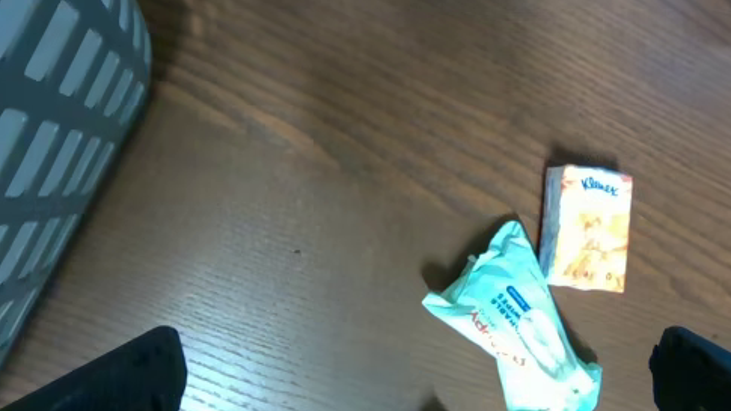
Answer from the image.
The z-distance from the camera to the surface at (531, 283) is 27.9 cm.
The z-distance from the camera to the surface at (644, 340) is 32.1 cm.
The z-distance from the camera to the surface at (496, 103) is 31.1 cm.
